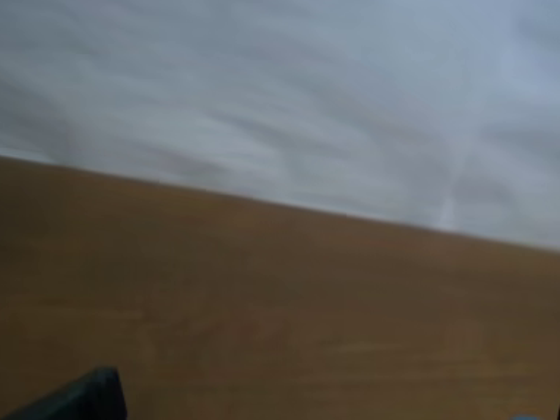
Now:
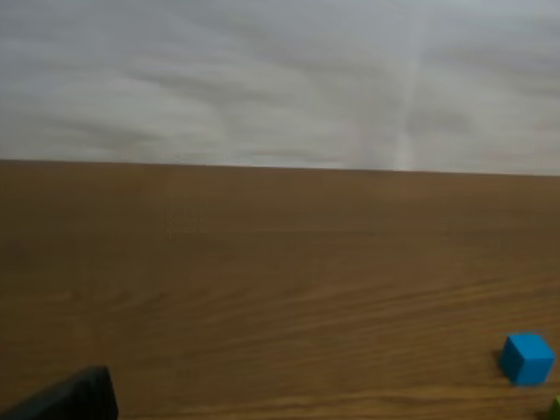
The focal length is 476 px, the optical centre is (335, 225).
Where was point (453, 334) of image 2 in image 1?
[464, 406]
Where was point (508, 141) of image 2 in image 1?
[546, 218]
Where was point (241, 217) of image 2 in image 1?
[290, 259]
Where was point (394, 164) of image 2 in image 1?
[434, 224]
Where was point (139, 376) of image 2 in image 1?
[191, 401]
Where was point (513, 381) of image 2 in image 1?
out of view
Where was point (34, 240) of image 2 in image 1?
[114, 256]
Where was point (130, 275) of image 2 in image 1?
[191, 303]
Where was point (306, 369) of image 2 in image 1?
[330, 418]
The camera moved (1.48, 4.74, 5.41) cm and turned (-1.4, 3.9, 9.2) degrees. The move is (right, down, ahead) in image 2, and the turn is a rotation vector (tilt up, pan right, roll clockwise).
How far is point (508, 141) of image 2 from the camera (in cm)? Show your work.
Same point in image 1: (546, 218)
Lens distortion: small
With the camera's turn undone = (546, 218) rotated by (1.4, -3.9, -9.2) degrees = (504, 177)
Shift in y = 177 − 141 = 36 px
Pixels from centre = 177 − 225 = -48 px
Depth = (focal length × move down − pixels from centre × move ahead) / shift = (476 × 4.74 − (-48) × 5.41) / 36 = (2256.24 − (-259.68)) / 36 = 2515.92 / 36 = 69.9 cm
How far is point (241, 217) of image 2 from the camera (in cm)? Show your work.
Same point in image 1: (290, 259)
Lens distortion: small
With the camera's turn undone = (290, 259) rotated by (1.4, -3.9, -9.2) degrees = (262, 257)
Shift in y = 257 − 217 = 40 px
Pixels from centre = 257 − 225 = 32 px
Depth = (focal length × move down − pixels from centre × move ahead) / shift = (476 × 4.74 − 32 × 5.41) / 40 = (2256.24 − 173.12) / 40 = 2083.12 / 40 = 52.1 cm
